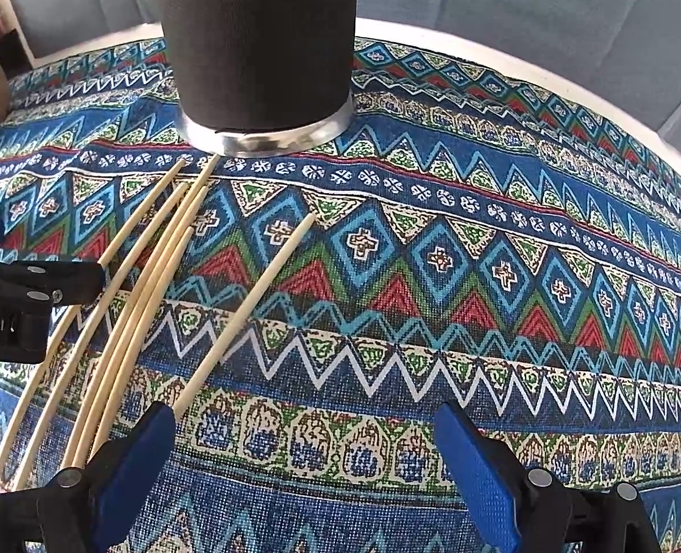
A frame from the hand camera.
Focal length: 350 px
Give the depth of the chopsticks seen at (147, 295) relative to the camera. Around 0.130m
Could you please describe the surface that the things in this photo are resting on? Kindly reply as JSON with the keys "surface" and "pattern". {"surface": "cloth-covered table", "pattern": "colourful bands of zigzags, diamonds and triangles"}
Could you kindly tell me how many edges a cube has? Twelve edges.
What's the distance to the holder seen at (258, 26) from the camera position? Around 0.124m
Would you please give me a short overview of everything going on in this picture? Several thin, pale sticks lie on a boldly patterned cloth, most of them grouped on the left with one set apart. Behind them stands a black cylindrical object with a shiny silver base. Parts of a gripper with blue pads reach in from the lower edge of the view.
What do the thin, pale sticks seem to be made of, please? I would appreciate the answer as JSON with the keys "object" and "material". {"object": "thin, pale sticks", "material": "wood or bamboo"}
